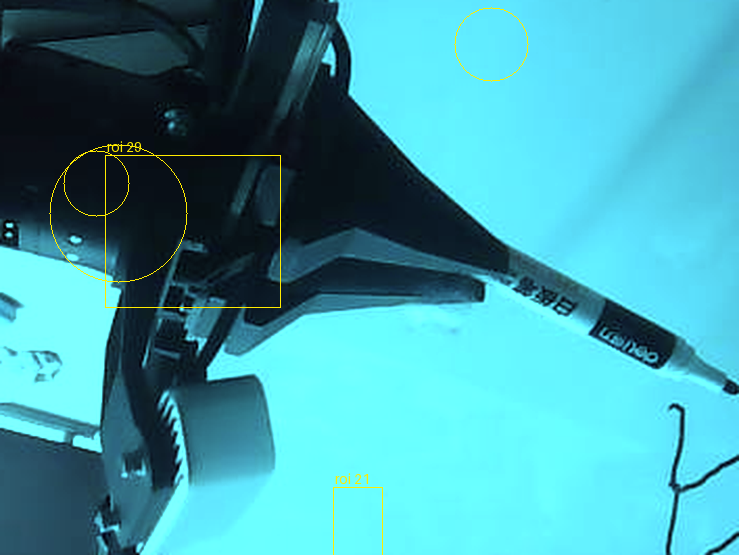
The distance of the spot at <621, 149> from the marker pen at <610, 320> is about 123 millimeters.
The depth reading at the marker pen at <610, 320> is 304 millimeters.
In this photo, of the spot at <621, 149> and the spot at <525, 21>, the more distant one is the spot at <525, 21>.
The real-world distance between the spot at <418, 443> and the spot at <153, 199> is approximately 219 millimeters.
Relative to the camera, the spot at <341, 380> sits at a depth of 490 millimeters.
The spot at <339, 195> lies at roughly 269 millimeters from the camera.
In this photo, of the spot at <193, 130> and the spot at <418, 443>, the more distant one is the spot at <418, 443>.
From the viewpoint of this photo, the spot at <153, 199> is 252 millimeters away.
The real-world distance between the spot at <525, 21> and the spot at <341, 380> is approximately 206 millimeters.
